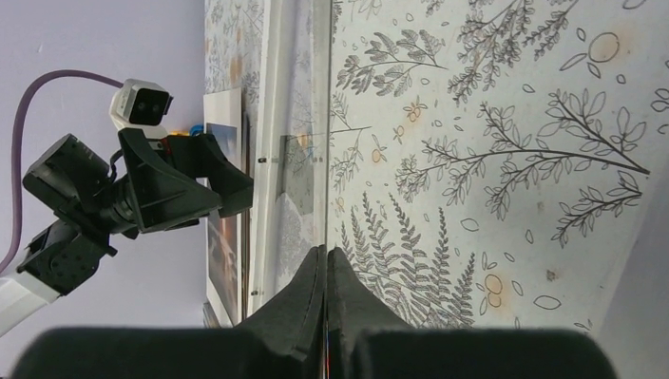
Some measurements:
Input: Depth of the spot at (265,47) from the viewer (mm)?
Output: From the look of it, the spot at (265,47) is 358 mm from the camera.
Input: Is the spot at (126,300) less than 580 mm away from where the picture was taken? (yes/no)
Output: no
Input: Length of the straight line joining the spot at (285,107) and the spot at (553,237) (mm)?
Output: As the crow flies, the spot at (285,107) to the spot at (553,237) is 281 mm.
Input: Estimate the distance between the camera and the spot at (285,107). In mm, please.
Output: From the viewpoint of this photo, the spot at (285,107) is 379 mm away.
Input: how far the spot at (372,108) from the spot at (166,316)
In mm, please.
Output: The Euclidean distance from the spot at (372,108) to the spot at (166,316) measures 851 mm.
